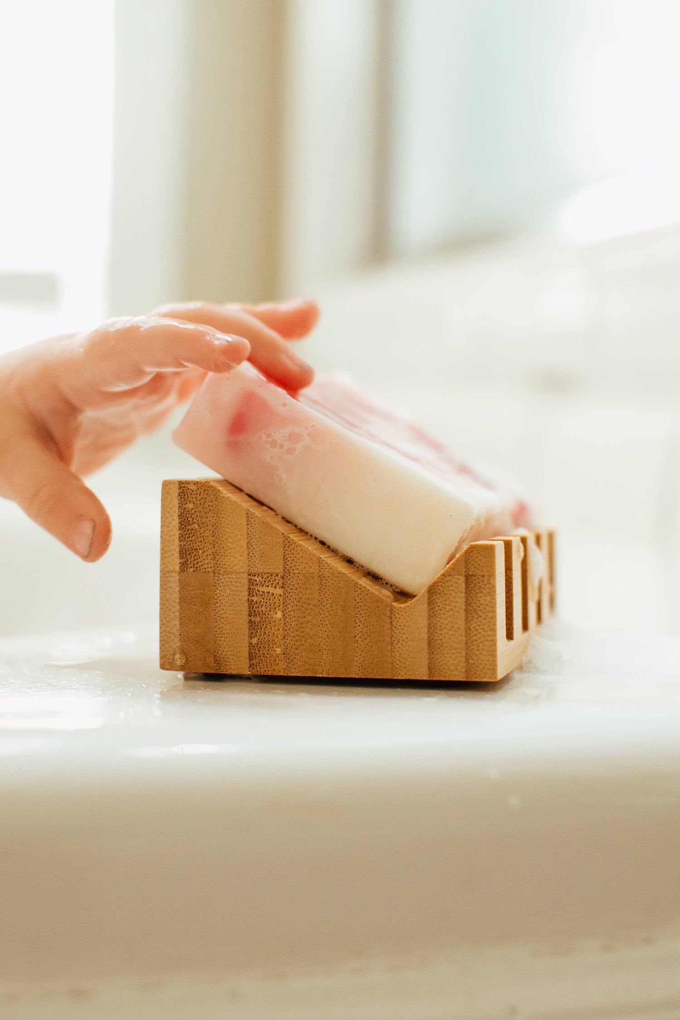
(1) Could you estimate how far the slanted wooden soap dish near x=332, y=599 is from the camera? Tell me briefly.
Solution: Approximately 35.8 centimetres.
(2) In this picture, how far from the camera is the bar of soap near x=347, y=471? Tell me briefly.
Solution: About 36.1 centimetres.
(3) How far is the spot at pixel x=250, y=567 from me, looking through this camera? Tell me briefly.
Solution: Its depth is about 36.3 centimetres.
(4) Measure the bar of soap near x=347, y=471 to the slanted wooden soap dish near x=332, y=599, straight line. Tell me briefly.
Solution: About 3.0 centimetres, straight-line.
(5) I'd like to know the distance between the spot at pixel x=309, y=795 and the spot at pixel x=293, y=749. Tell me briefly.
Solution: Roughly 1.1 centimetres in a straight line.
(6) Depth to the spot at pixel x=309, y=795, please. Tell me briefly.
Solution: I'd say 29.8 centimetres.
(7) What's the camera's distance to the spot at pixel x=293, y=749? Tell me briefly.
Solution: That's 30.4 centimetres.
